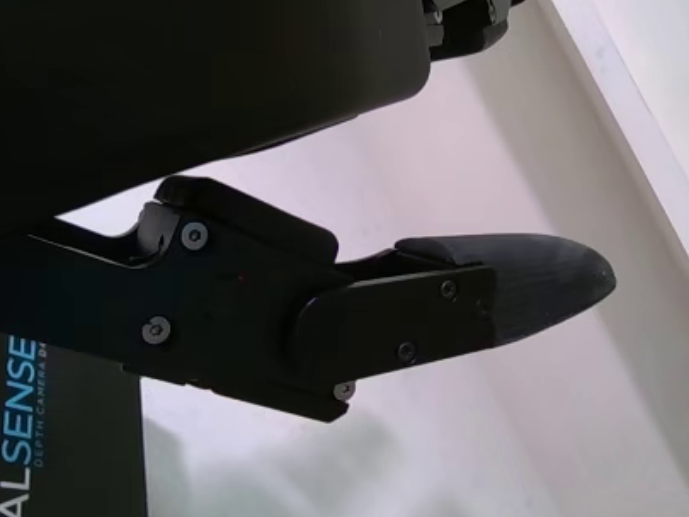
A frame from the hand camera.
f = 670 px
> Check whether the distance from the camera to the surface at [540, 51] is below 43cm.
No
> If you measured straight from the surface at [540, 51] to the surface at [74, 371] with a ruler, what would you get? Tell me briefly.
approx 49cm
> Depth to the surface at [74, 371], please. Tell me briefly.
17cm from the camera.
